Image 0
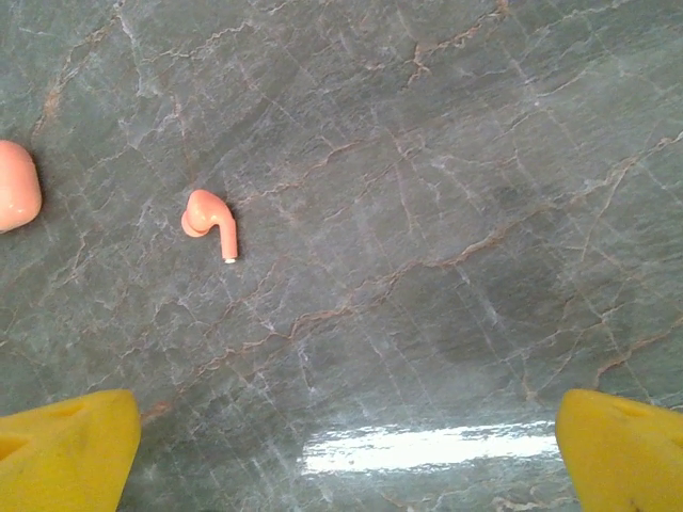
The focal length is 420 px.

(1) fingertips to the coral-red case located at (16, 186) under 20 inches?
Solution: yep
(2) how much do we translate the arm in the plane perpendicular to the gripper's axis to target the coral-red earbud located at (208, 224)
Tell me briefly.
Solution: 2.3 inches left and 0.3 inches up, then it's aligned.
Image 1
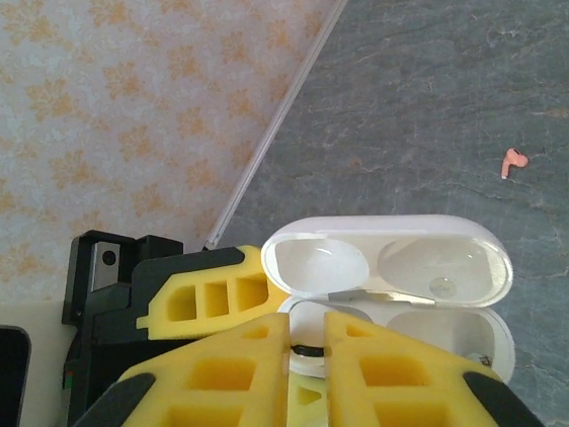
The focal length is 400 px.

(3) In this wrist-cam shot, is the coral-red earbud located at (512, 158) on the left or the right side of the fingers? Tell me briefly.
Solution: right
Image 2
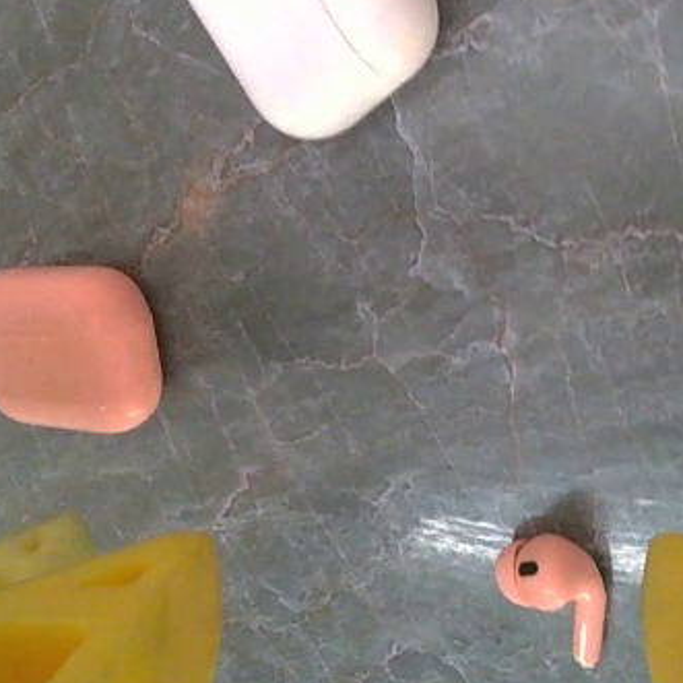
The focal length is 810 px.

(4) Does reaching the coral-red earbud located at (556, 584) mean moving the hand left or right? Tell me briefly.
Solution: Right, that's it.
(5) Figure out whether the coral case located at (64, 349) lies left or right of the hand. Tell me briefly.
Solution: Pretty sure it's left.
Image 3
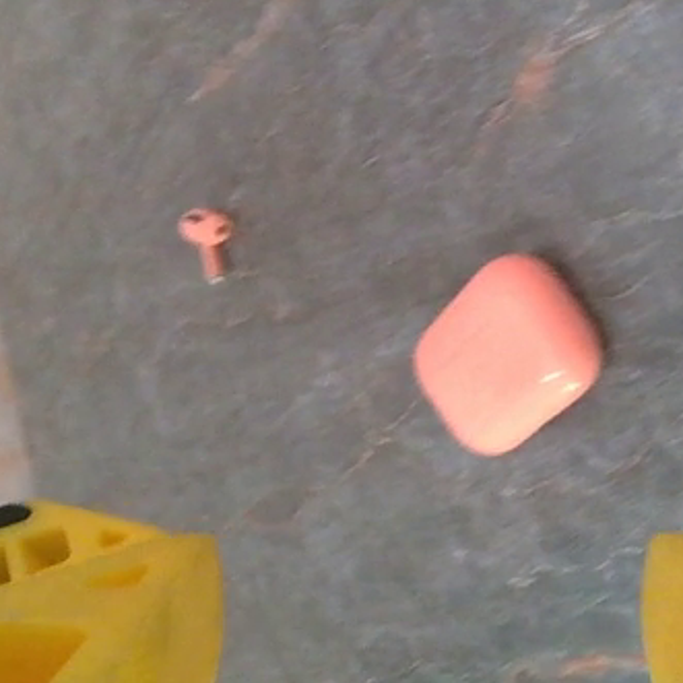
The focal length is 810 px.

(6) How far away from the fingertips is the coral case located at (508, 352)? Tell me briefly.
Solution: That's about 5.2 inches.
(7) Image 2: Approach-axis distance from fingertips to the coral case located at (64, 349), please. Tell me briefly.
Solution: I'd say 4.2 inches.
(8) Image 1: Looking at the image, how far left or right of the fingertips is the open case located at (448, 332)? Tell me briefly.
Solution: Close to 1.4 inches right.
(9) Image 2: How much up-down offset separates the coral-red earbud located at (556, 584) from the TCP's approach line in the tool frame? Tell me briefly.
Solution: Around 2.3 inches down, I think.
